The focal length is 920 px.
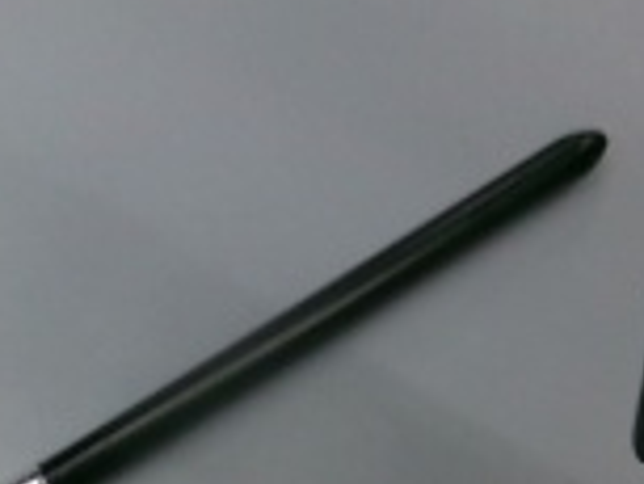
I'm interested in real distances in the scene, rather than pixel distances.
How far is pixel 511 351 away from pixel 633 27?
0.064 m

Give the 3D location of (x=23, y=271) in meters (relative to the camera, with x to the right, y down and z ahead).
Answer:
(-0.048, 0.005, 0.142)

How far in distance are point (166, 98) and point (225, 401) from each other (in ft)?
0.174

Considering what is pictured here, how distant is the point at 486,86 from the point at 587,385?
0.052 meters

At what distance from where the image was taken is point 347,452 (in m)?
0.140

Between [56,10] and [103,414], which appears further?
[56,10]

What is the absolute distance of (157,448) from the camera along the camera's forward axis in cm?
13.6

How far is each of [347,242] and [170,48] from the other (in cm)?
4.6

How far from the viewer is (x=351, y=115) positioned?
159mm

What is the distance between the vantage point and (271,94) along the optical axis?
0.159 metres

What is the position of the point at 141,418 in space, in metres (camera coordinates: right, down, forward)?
(-0.027, 0.026, 0.133)

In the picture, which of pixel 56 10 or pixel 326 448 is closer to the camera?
pixel 326 448

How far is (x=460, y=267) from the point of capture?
15.2 centimetres

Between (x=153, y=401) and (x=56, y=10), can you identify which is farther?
(x=56, y=10)

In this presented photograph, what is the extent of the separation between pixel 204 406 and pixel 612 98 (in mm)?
87

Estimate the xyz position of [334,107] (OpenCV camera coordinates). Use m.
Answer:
(0.001, -0.023, 0.160)

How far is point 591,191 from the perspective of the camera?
0.160 meters

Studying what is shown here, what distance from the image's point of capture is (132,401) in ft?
0.452

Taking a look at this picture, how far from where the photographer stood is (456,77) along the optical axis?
6.47 inches

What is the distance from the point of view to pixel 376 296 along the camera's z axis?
14.6 centimetres

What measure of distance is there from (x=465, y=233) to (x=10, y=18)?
87mm
